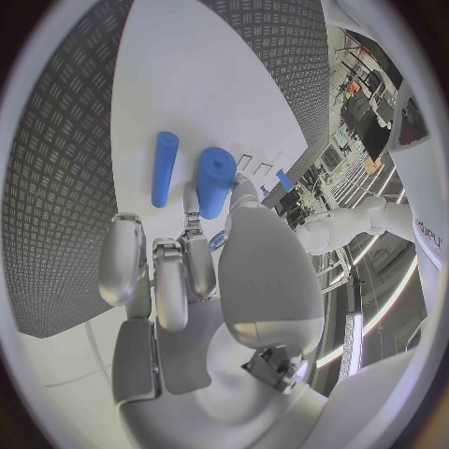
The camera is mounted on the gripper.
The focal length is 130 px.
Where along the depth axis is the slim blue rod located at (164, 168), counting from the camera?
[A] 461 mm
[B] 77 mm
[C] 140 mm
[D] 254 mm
[B] 77 mm

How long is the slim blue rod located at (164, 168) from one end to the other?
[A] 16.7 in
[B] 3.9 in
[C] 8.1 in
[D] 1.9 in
[D] 1.9 in

